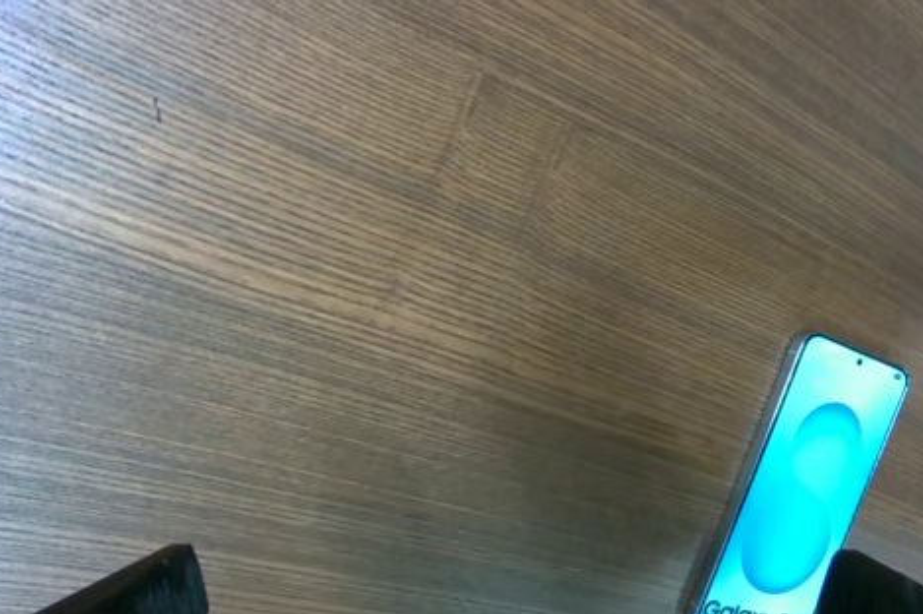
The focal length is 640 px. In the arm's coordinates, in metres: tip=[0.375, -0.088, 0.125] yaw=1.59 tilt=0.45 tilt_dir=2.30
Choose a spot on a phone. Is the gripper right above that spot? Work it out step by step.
Phone: at (839, 394)
Spot straight below the gripper: (383, 388)
Gap right in the picture ≈ 0.201 m
Gap up in the picture ≈ -0.014 m
Picture right, in the arm's axes = (cos(yaw), sin(yaw)) = (cos(1.59), sin(1.59)) = (-0.019, 1.000)
Picture up, in the arm's axes = (-sin(yaw), cos(yaw)) = (-1.000, -0.019)
Move = gap right × picture right + gap up × picture up = 0.201 × (-0.019, 1.000) + (-0.014) × (-1.000, -0.019) = (0.010, 0.201) m
Goal = tip + move = (0.375, -0.088) + (0.010, 0.201) = (0.385, 0.113) m
Distance to move = √(0.010² + 0.201²) = 0.201 m
Lined up (within 0.02 m)? 0.201 ≥ 0.02, so no
